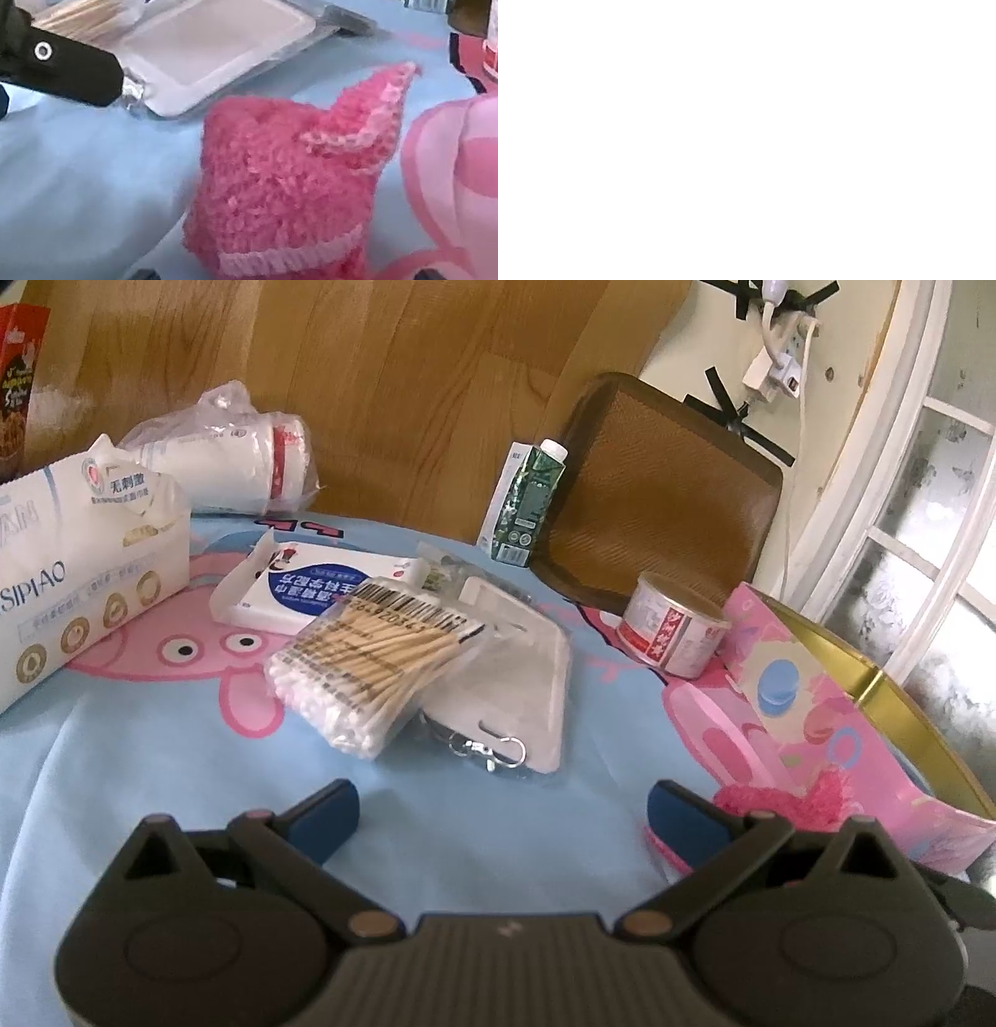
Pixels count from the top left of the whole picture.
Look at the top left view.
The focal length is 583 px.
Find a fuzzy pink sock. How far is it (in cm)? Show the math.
Location: (284, 205)
Opposite edges: (200, 162), (374, 198)
Span in pixels = sqrt((374 - 200)^2 + (198 - 162)^2) = 178 px
Real span: about 4.1 cm
Distance = focal length * real span / span in pixels = 583 * 4.1 / 178 = 13.4 cm
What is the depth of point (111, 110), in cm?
25.7
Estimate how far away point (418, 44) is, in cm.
35.9
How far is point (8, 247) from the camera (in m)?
0.172
